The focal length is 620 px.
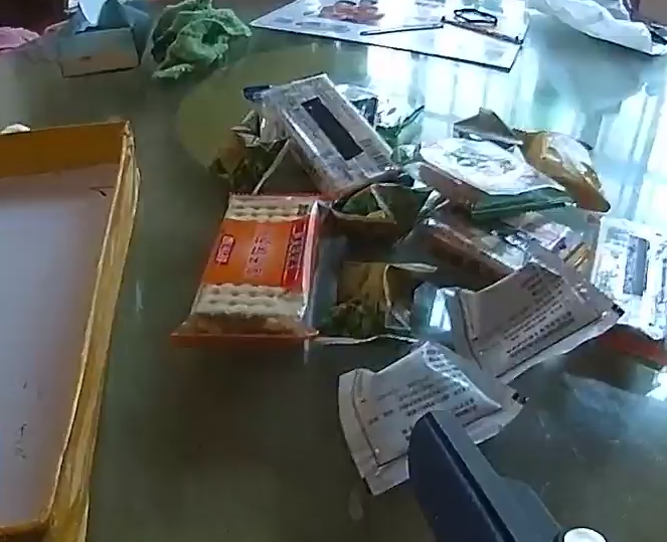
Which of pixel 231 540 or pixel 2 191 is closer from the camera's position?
pixel 231 540

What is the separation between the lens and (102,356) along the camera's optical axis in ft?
0.888

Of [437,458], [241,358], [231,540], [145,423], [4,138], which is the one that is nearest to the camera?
[437,458]

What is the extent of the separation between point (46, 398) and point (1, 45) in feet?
2.088

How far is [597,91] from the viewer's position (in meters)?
0.587

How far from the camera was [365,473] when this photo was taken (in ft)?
0.797

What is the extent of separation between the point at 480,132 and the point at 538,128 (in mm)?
113

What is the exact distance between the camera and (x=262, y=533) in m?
0.255

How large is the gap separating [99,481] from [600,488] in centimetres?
24.3

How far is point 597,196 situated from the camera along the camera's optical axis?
392 millimetres

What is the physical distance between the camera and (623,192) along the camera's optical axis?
46.4 cm

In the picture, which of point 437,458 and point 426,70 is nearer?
point 437,458

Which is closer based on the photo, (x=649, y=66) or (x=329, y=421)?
(x=329, y=421)

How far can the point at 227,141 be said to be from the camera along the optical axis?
1.294ft

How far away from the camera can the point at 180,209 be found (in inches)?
16.97

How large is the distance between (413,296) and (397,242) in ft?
0.116

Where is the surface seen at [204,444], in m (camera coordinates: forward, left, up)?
(0.290, 0.060, -0.085)

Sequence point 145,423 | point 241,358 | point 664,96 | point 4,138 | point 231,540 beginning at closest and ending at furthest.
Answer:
point 231,540, point 145,423, point 241,358, point 4,138, point 664,96

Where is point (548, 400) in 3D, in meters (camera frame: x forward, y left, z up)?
(0.317, -0.118, -0.069)

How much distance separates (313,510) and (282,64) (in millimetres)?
469

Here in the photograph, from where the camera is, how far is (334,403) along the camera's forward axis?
31.3cm

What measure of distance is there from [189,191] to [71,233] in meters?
0.110

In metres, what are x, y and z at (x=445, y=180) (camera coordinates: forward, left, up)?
(0.357, -0.066, 0.052)
